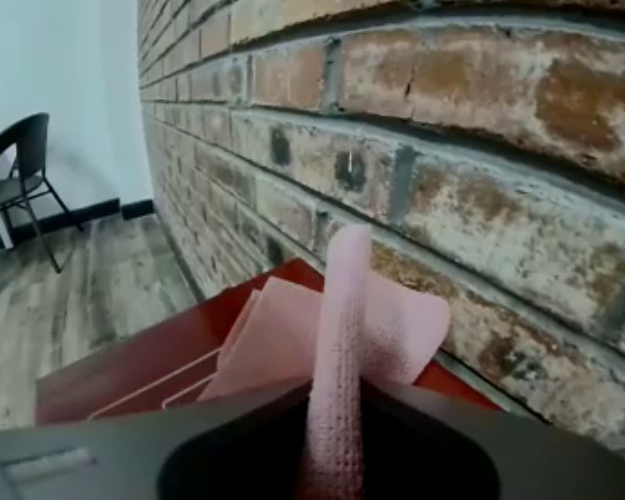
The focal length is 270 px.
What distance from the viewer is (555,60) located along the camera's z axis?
6.2 centimetres

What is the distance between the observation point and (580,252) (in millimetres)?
75

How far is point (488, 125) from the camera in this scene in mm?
92

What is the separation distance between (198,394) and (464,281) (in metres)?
0.14

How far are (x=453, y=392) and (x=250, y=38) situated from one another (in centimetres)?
31.1

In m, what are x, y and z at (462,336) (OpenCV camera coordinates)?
(0.080, 0.047, 0.130)

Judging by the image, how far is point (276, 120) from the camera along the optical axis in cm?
21.8

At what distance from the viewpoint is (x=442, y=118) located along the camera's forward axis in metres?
0.11

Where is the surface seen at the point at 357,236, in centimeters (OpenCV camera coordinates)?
(2.1, -0.6, 12.4)

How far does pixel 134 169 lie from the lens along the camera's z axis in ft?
4.68

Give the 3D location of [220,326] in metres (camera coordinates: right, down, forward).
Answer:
(-0.053, 0.043, 0.149)

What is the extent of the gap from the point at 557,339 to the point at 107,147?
1863 millimetres

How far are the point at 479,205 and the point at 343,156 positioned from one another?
0.299 ft

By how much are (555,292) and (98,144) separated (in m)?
1.87

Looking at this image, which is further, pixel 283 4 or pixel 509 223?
pixel 283 4

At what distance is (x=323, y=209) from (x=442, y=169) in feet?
0.33

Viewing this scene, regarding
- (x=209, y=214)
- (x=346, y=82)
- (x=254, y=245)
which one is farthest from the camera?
(x=209, y=214)

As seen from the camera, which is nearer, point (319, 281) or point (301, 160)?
point (319, 281)

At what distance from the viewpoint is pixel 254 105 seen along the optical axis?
243 mm

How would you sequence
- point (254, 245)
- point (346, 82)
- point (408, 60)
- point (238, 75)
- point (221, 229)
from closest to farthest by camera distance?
1. point (408, 60)
2. point (346, 82)
3. point (238, 75)
4. point (254, 245)
5. point (221, 229)

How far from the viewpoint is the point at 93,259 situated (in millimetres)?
1137

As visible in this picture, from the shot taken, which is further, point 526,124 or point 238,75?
point 238,75

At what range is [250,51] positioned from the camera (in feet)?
0.73
